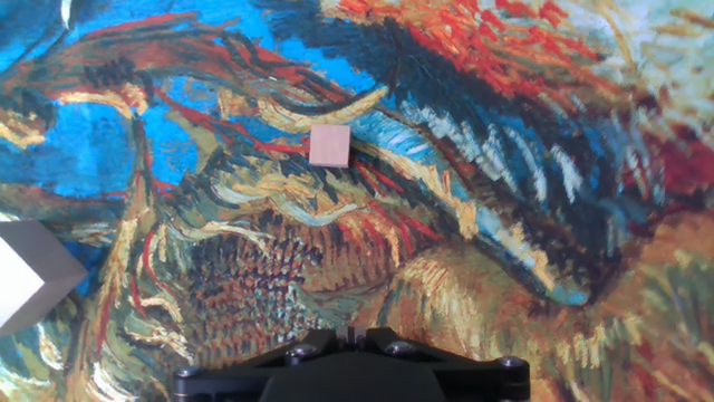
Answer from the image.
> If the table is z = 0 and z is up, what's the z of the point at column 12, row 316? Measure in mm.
55
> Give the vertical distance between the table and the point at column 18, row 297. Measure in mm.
58
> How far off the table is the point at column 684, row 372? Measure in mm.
0
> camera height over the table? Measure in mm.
404
